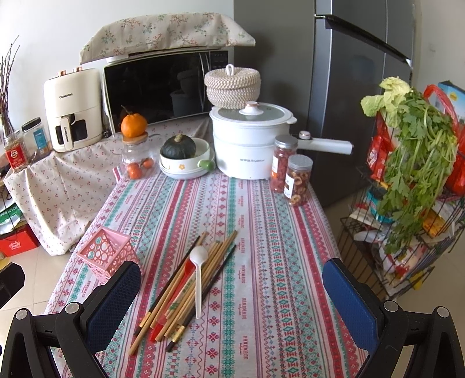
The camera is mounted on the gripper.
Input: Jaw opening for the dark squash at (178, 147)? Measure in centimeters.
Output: 10.0 cm
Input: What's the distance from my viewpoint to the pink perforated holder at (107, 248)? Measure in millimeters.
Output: 338 mm
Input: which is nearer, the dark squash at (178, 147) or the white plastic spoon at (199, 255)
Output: the white plastic spoon
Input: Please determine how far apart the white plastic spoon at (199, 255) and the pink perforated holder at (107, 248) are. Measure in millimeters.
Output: 179 mm
